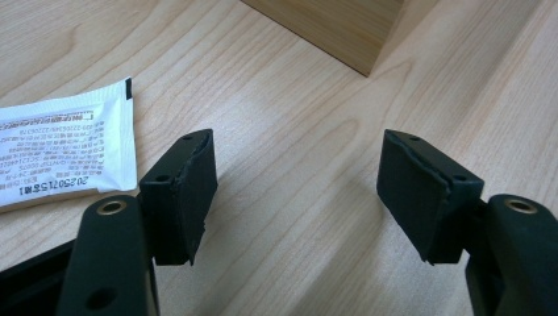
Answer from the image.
[INFO] depth to the white sachet: 4.0 inches.
[INFO] point column 275, row 53 depth value: 5.4 inches.
[INFO] range point column 556, row 152 to point column 119, row 217: 6.6 inches.
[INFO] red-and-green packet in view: Nope.
